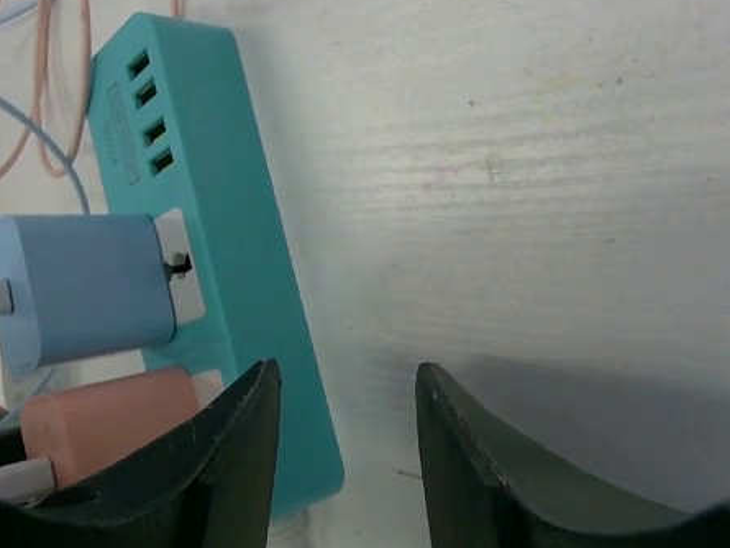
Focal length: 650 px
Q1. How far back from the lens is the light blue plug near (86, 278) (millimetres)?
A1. About 178 mm.

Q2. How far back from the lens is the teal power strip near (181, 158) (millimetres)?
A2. About 187 mm.

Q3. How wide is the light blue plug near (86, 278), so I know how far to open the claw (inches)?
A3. About 1.7 in.

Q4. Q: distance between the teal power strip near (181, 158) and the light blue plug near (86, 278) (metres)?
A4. About 0.043 m.

